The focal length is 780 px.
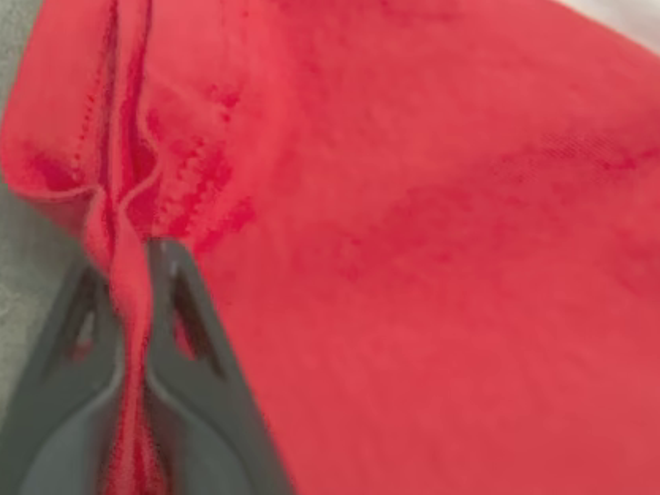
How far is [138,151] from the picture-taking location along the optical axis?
0.118m

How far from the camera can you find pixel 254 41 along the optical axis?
14.9cm

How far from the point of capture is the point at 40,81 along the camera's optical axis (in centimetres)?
12.2

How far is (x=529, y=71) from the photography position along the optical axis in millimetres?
175

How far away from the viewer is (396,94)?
15.9 centimetres

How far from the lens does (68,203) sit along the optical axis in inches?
4.31

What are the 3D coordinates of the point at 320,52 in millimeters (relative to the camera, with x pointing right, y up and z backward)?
(-2, 39, -157)

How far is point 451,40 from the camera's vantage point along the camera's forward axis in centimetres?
17.2

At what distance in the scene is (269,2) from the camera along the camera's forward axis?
0.157 m

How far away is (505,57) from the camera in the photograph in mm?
175
